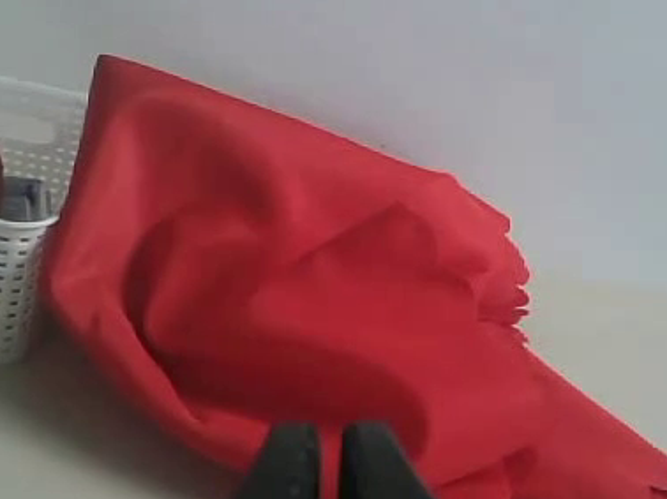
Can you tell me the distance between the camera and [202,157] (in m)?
0.474

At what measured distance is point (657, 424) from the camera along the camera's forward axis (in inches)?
21.70

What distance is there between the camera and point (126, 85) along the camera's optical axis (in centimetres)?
46.2

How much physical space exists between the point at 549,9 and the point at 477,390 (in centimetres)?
34.9

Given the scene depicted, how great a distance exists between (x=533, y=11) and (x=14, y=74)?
390mm

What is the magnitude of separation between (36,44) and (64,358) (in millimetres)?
287

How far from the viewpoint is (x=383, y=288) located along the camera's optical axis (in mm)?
426

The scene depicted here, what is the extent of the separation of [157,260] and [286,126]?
11.3 centimetres

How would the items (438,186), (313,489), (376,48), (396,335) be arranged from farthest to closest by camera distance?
(376,48) → (438,186) → (396,335) → (313,489)

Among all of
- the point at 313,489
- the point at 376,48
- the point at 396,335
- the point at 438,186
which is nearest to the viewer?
the point at 313,489

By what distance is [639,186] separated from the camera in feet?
2.311

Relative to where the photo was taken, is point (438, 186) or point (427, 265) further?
point (438, 186)

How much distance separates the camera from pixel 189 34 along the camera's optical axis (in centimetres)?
64.6

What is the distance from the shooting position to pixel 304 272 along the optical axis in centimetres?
42.7

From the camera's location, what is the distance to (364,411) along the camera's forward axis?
402 mm

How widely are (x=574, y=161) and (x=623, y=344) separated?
0.497 ft

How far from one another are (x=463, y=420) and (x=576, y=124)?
1.172 ft

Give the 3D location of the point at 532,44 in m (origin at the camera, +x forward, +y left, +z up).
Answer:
(0.653, -0.148, 0.153)

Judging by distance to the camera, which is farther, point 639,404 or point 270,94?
point 270,94

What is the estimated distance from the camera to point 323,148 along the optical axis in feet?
1.658

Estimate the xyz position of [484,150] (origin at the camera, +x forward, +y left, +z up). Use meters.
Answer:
(0.689, -0.119, 0.078)

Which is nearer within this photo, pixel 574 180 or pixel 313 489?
pixel 313 489

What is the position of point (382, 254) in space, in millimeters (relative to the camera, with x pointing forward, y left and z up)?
(432, -24, -3)
